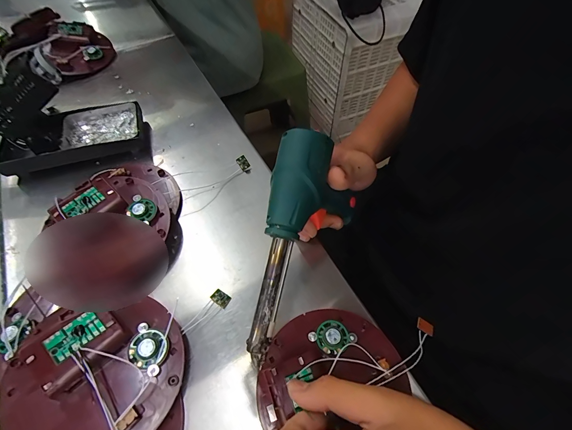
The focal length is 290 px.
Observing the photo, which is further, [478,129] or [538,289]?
[478,129]

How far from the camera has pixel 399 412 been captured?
169 mm

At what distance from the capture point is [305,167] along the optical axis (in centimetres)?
22.0

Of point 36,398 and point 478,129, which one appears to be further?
point 478,129

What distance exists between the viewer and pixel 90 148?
1.165ft

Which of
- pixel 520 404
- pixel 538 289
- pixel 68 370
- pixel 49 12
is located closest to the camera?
pixel 68 370

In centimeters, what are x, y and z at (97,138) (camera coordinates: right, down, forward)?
(-24.2, -9.8, 37.7)

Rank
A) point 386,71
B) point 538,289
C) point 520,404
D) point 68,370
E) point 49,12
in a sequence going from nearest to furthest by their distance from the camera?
point 68,370
point 520,404
point 538,289
point 49,12
point 386,71

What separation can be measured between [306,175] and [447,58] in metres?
0.242

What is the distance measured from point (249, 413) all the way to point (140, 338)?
0.344 feet

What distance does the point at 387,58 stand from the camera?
1.018 m

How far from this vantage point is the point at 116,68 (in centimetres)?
48.1

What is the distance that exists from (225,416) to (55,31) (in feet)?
1.936

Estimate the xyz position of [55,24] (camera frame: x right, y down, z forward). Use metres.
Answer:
(-0.370, -0.305, 0.470)

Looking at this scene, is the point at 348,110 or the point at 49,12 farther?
the point at 348,110

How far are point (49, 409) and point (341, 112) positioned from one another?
1.120m

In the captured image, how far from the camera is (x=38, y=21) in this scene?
0.462m

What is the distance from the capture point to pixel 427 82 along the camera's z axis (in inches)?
13.30

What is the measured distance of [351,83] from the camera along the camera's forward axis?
102.8cm

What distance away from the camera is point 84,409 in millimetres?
212

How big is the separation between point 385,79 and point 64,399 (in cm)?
120.1

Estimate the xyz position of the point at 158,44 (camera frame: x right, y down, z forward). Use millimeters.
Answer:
(-238, -318, 548)

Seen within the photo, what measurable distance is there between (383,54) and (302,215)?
39.18 inches
